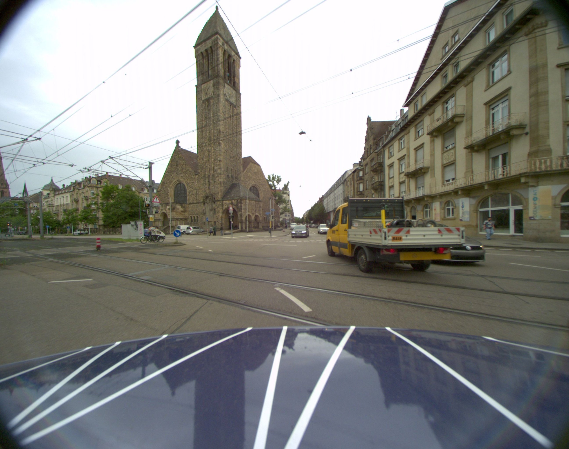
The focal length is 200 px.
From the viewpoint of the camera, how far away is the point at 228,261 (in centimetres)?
894

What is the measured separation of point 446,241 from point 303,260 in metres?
5.23

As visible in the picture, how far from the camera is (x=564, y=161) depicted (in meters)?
12.5

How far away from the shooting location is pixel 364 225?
6.28 metres

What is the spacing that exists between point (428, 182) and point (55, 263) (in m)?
32.8

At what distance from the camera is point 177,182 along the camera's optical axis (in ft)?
159

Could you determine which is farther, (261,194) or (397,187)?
(261,194)

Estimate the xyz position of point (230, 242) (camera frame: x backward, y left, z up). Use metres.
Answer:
(-19.67, 5.41, -1.54)

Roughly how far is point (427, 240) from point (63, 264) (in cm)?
1420

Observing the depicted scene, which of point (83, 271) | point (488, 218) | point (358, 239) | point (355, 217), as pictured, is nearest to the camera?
point (358, 239)

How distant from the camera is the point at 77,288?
5444 millimetres

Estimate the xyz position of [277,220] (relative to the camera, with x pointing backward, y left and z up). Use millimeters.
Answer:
(-67129, 2616, 2264)

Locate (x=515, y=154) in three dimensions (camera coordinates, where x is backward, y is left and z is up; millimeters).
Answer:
(-14745, -16954, 5347)

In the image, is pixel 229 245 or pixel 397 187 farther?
pixel 397 187

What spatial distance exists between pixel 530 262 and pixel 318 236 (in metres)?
18.5

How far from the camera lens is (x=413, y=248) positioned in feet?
15.1

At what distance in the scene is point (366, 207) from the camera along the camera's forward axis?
6.74 meters

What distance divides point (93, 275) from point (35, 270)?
3.68m

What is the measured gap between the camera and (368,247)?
17.1 feet

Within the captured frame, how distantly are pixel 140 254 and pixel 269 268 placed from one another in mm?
9102

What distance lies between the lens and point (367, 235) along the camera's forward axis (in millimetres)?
5909

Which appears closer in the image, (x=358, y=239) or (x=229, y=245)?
(x=358, y=239)

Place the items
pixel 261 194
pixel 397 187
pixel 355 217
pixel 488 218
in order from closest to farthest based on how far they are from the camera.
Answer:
1. pixel 355 217
2. pixel 488 218
3. pixel 397 187
4. pixel 261 194
